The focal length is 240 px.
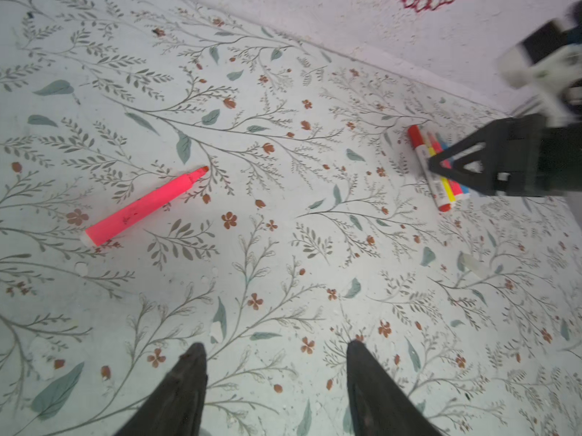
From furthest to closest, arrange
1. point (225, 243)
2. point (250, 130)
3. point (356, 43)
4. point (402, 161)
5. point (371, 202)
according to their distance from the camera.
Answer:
point (356, 43), point (402, 161), point (371, 202), point (250, 130), point (225, 243)

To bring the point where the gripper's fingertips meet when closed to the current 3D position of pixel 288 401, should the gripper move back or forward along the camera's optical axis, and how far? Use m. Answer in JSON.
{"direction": "forward", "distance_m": 0.114}

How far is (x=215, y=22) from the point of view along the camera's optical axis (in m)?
0.354

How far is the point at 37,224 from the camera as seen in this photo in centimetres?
18.5

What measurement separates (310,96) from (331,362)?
0.329 meters

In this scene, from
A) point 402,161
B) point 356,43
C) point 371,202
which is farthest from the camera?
point 356,43

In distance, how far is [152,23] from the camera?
30.9cm

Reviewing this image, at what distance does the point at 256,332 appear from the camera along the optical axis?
0.718 ft

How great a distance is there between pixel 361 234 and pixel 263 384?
18.6 cm

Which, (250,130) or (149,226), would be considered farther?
(250,130)

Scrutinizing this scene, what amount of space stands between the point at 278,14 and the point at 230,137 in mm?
279

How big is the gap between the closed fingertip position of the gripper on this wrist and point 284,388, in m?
0.145

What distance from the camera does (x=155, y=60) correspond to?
288 millimetres

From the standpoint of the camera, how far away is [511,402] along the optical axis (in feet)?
0.976

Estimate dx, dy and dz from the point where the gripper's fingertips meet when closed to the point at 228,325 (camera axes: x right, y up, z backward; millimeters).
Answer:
(-49, -38, -118)

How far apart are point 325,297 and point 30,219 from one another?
264mm

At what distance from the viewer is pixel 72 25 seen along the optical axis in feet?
0.865

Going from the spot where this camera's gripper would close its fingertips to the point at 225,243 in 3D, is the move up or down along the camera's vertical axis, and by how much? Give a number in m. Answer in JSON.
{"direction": "up", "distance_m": 0.026}

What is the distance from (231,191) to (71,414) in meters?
0.200

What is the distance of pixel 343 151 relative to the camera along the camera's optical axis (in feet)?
1.151

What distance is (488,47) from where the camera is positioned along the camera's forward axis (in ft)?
1.688

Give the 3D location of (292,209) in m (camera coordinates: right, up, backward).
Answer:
(0.000, 0.010, -0.282)

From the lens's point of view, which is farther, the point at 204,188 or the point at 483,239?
the point at 483,239

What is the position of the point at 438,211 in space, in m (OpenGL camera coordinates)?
(0.221, 0.010, -0.379)

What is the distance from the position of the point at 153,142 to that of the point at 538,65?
373 millimetres

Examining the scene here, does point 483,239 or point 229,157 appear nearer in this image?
point 229,157

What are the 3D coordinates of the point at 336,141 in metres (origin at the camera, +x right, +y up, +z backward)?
(0.063, 0.103, -0.353)
